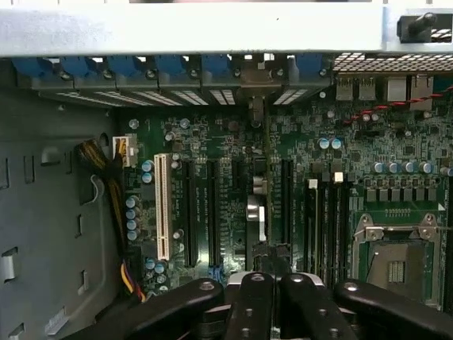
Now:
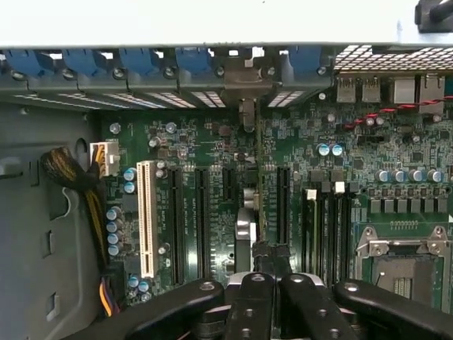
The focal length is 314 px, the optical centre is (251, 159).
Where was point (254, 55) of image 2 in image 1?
[265, 59]
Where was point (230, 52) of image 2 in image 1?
[245, 57]
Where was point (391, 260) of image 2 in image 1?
[385, 244]
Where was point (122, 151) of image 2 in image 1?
[140, 144]
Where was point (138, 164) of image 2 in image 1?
[155, 156]
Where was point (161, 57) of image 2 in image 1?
[187, 60]
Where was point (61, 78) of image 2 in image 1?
[102, 78]
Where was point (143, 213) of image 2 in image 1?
[159, 201]
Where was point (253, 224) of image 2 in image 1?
[262, 208]
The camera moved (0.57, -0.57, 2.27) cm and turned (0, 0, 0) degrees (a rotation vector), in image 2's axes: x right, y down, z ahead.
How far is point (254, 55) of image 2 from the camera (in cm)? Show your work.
In image 1: (265, 59)
Lens distortion: small
Corrected for the turn = (265, 59) rotated by (0, 0, 0) degrees = (265, 59)
Parallax in x = 265 − 254 = 11 px
Pixels from centre = 265 − 251 = 14 px
Depth = (focal length × move right − pixels from centre × move ahead) / parallax = (314 × 0.57 − 14 × 2.27) / 11 = (178.98 − 31.78) / 11 = 147.2 / 11 = 13.4 cm
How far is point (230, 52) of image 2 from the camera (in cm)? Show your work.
In image 1: (245, 57)
Lens distortion: small
Corrected for the turn = (245, 57) rotated by (0, 0, 0) degrees = (245, 57)
Parallax in x = 245 − 230 = 15 px
Pixels from centre = 245 − 251 = -6 px
Depth = (focal length × move right − pixels from centre × move ahead) / parallax = (314 × 0.57 − (-6) × 2.27) / 15 = (178.98 − (-13.62)) / 15 = 192.6 / 15 = 12.8 cm
